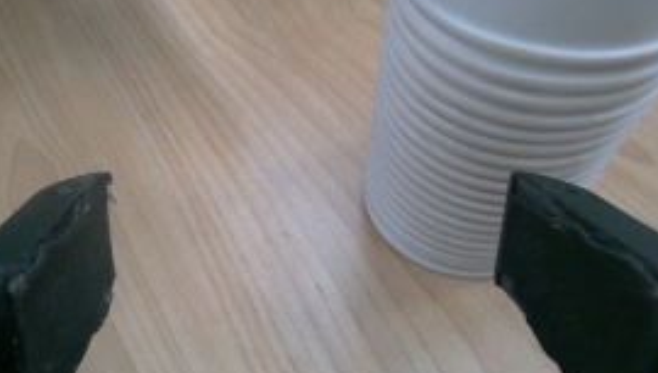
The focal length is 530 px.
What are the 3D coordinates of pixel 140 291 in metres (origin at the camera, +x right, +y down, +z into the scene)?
(-0.069, 0.038, 0.187)

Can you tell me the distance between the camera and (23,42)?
26.3cm

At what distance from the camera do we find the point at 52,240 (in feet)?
0.226

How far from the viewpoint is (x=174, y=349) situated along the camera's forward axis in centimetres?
17.6

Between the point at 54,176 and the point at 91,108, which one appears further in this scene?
the point at 91,108

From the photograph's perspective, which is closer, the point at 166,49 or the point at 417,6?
the point at 417,6

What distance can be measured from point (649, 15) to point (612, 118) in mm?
29

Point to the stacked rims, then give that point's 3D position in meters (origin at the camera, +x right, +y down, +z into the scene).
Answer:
[491,127], at (0.038, -0.014, 0.133)

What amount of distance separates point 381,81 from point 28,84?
0.610ft

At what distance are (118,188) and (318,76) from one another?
0.346 ft

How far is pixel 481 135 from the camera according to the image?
0.136 meters

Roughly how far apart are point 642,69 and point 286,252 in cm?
12.4

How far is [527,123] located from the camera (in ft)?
0.424

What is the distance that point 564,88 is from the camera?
0.391 ft

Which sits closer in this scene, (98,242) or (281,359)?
(98,242)

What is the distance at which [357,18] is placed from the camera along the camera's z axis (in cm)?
27.7

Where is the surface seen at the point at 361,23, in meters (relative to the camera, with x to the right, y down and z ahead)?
(0.016, -0.084, 0.274)

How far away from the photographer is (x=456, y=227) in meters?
0.170
